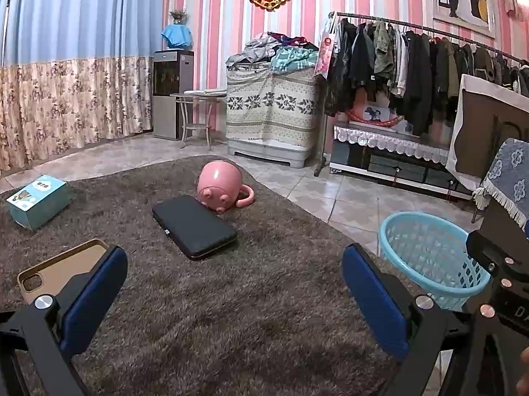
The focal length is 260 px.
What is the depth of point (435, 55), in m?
1.35
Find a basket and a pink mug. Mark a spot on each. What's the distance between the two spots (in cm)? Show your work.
Basket: pixel (424, 245), depth ≈ 45.1 cm
Pink mug: pixel (220, 184), depth ≈ 44.2 cm
Offset across the image ≈ 46.2 cm
Depth offset = 45.1 − 44.2 = 0.9 cm
Distance = √(offset across the image² + depth offset²) = √(46.2² + 0.9²) = 46.2 cm
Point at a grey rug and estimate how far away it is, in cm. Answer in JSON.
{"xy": [232, 349], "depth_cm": 20.8}
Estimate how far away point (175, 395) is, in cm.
15.7
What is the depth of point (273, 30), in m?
2.30
